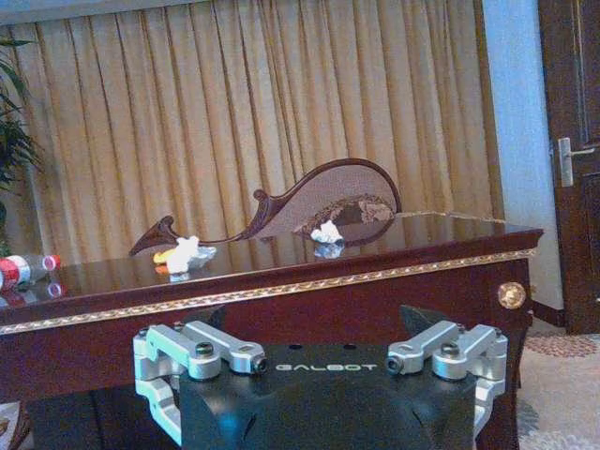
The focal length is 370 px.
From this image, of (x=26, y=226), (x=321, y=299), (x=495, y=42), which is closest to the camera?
(x=321, y=299)

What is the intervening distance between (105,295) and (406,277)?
460 mm

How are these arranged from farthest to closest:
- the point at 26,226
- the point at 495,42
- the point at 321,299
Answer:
the point at 26,226, the point at 495,42, the point at 321,299

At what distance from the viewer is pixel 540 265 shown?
2.080 meters

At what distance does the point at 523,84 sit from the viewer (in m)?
2.000

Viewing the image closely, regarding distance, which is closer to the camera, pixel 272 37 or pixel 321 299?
pixel 321 299

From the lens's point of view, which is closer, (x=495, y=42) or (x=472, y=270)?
(x=472, y=270)

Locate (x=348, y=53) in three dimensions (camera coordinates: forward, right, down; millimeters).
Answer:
(2673, 377, -1271)

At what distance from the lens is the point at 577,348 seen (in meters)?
1.757

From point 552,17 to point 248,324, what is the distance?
2121 mm

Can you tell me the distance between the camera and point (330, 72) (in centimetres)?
267.3

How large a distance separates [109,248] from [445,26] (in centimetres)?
298.2

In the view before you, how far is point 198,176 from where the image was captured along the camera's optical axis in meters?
2.666

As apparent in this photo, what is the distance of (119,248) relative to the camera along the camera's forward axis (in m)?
2.705

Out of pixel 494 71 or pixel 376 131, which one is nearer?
pixel 494 71

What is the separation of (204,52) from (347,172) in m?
1.404

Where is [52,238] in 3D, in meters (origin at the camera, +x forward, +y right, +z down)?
(2.660, -1.782, 0.080)

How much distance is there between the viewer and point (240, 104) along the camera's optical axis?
103.18 inches

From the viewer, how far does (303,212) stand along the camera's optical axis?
2.120m

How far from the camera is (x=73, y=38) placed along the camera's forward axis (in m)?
2.567

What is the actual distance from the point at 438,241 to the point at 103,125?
2709 mm

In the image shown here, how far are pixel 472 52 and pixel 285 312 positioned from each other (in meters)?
2.892

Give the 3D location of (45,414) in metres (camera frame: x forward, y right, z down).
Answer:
(0.951, -0.657, 0.490)
